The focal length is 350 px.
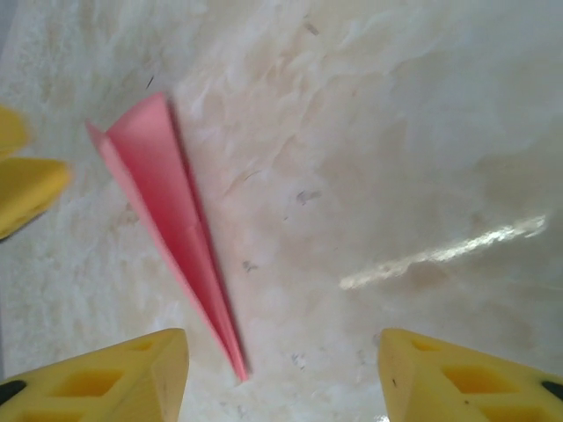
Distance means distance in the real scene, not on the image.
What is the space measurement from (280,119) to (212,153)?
5.5 centimetres

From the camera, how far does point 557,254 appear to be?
0.104m

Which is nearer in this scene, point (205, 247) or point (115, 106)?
point (205, 247)

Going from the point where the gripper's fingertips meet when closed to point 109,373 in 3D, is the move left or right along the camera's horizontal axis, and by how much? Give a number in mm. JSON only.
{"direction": "left", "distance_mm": 36}

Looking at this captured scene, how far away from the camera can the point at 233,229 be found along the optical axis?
19.8 centimetres

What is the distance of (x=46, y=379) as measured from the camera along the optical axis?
64mm

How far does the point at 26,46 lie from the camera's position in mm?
478

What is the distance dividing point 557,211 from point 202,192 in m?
0.174

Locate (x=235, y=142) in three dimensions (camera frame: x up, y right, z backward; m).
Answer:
(0.041, -0.027, -0.198)

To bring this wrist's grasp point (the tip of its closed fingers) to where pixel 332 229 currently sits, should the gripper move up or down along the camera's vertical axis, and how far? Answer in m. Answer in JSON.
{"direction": "up", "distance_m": 0.028}

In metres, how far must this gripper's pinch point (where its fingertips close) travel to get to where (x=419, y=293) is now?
0.063

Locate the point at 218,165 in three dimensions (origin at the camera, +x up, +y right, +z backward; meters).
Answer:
(0.029, -0.038, -0.207)

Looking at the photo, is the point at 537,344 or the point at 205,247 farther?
the point at 205,247

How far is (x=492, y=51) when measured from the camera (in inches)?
4.56

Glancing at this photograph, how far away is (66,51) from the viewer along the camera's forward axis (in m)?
0.377

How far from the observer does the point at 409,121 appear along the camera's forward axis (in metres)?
0.134

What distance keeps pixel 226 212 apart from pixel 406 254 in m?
0.107

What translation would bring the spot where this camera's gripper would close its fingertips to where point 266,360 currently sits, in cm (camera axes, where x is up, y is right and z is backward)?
(-4.1, -0.9, -8.6)

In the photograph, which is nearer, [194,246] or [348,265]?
[348,265]

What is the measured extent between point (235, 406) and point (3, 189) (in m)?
0.182

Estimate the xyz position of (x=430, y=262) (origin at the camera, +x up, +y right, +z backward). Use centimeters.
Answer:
(-1.8, 5.5, -12.8)

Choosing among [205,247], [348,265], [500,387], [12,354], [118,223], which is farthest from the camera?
[12,354]

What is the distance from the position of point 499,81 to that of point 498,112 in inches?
0.42

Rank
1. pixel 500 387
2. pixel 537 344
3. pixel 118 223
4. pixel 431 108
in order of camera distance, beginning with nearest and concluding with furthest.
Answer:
pixel 500 387
pixel 537 344
pixel 431 108
pixel 118 223

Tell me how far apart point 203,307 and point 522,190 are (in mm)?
171

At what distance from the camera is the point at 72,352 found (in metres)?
0.356

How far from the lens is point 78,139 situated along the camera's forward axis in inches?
13.72
